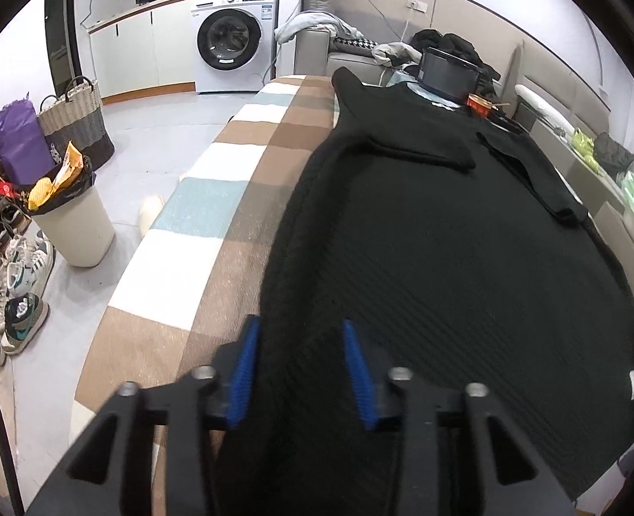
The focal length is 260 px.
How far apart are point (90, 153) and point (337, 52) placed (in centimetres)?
149.0

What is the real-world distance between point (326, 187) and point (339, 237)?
36 millimetres

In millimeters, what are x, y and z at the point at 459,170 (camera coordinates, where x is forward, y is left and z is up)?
(242, -152, 92)

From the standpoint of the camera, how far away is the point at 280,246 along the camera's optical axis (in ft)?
0.457

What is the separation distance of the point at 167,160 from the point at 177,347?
3.863 feet

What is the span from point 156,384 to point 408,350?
0.130m

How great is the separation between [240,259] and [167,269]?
4.9cm

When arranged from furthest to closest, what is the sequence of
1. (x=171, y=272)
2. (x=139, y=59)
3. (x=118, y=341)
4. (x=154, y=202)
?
1. (x=139, y=59)
2. (x=154, y=202)
3. (x=171, y=272)
4. (x=118, y=341)

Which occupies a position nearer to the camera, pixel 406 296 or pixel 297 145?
pixel 406 296

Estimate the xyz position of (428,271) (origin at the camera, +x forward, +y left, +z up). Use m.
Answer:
(0.154, -0.069, -0.008)

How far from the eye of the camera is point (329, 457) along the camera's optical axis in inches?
3.46

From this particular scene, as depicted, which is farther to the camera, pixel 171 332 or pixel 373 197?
pixel 373 197

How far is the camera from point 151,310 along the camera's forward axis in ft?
0.432

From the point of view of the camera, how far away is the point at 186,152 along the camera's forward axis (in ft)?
3.482

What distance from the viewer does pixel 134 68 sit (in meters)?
1.220

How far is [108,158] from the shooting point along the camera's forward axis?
3.188 feet

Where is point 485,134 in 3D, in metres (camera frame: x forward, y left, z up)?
(0.342, -0.283, 0.203)

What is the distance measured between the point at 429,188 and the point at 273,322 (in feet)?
0.566

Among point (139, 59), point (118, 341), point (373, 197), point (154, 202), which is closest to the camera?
point (118, 341)

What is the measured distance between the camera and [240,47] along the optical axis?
122.8 cm

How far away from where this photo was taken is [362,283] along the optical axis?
0.142 meters

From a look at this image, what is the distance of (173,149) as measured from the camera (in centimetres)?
107.1
